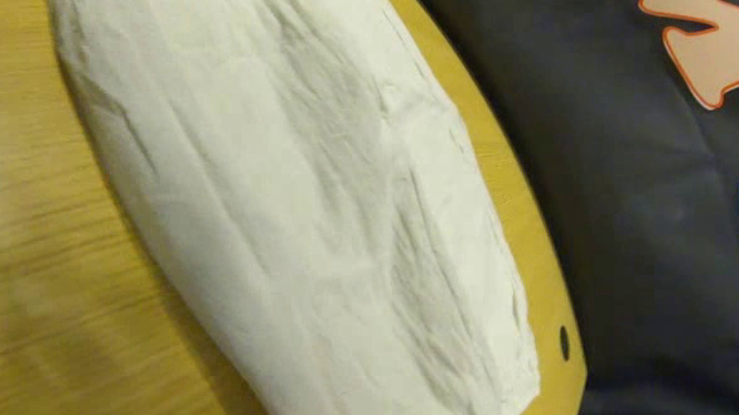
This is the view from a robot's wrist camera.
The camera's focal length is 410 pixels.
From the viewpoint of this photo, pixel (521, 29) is sixty centimetres away.
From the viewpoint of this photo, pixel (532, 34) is fifty-nine centimetres away.
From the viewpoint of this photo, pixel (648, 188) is fifty-five centimetres away.
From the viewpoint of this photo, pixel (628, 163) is fifty-six centimetres away.
